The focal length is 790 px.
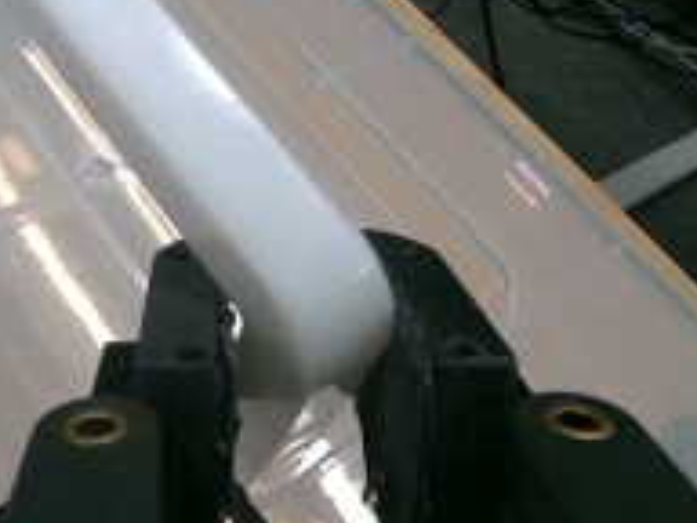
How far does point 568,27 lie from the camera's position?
1.764 m

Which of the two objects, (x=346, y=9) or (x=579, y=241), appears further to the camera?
(x=346, y=9)

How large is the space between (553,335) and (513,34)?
1.421 m

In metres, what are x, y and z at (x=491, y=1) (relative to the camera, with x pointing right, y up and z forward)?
(0.298, 0.554, 1.729)

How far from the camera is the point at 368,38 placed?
464 millimetres

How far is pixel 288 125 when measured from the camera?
1.322 ft

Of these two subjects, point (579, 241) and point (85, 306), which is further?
point (579, 241)

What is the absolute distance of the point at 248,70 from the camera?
41.6 cm

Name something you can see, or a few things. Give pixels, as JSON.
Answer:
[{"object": "white lid handle", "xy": [186, 150]}]

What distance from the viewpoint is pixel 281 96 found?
41.3 centimetres

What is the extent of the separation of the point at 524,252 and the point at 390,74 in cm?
12.7

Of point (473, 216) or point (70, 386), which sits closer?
point (70, 386)

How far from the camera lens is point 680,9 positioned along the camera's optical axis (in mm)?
1942

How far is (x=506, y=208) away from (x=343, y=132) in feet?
0.303

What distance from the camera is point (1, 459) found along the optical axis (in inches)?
10.47

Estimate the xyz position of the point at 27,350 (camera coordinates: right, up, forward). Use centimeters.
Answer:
(-12.3, -3.4, 29.0)

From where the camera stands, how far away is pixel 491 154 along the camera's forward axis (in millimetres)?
442

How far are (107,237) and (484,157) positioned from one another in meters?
0.211
